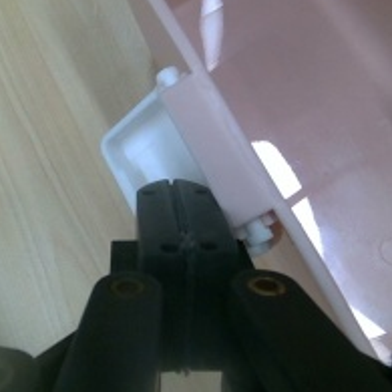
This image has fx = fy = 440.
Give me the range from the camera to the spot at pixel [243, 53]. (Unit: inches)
8.6 in or so.
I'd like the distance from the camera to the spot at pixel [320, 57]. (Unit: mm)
The spot at pixel [320, 57] sits about 216 mm away.
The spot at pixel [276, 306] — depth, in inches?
Approximately 2.8 in.
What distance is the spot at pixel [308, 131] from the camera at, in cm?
21.2 cm.
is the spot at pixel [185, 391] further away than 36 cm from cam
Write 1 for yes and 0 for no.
0
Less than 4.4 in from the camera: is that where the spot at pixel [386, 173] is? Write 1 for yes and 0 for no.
0
